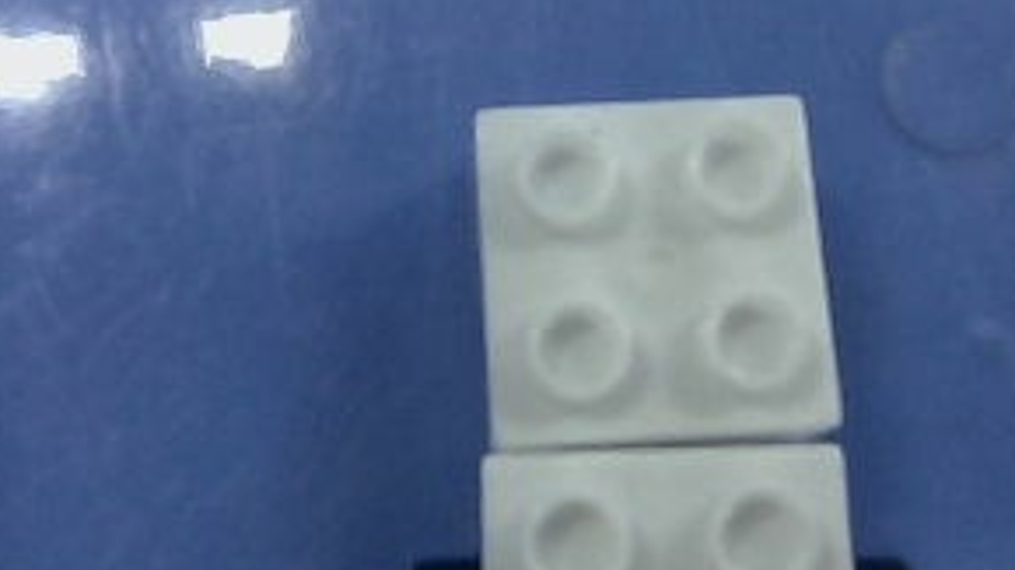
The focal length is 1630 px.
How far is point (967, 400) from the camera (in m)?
0.17
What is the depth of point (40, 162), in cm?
17.4
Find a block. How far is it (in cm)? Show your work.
Pixel: (656, 305)
Edges: (649, 101), (665, 443)
Size in pixels = √((665 - 649)² + (443 - 101)²) = 342 px
Real size ≈ 3.3 cm
Distance from the camera = focal length × real size / size in pixels = 1630 × 3.3 / 342 = 15.7 cm
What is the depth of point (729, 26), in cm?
18.3
